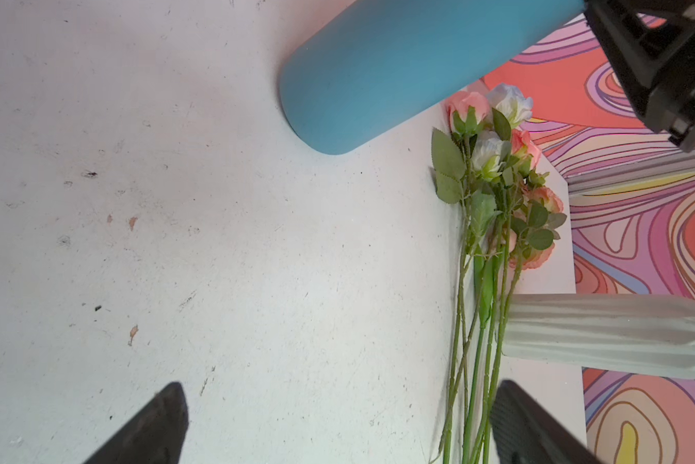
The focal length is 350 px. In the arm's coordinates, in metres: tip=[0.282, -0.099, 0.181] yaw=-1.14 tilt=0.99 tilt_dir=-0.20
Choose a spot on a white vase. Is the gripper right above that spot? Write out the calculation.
White vase: pixel (648, 335)
Going straight down, the gripper lands at: (158, 351)
Gap right in the picture: about 0.418 m
Gap up in the picture: about 0.000 m
Picture right, in the arm's axes = (cos(yaw), sin(yaw)) = (cos(-1.14), sin(-1.14)) = (0.418, -0.909)
Picture up, in the arm's axes = (-sin(yaw), cos(yaw)) = (0.909, 0.418)
Move = gap right * picture right + gap up * picture up = 0.418 * (0.418, -0.909) + 0.000 * (0.909, 0.418) = (0.175, -0.380) m
New position = tip + move = (0.282, -0.099) + (0.175, -0.380) = (0.457, -0.479) m
Length of the move = sqrt(0.175^2 + (-0.380)^2) = 0.418 m
Lined up (within 0.02 m)? 0.418 >= 0.02, so no
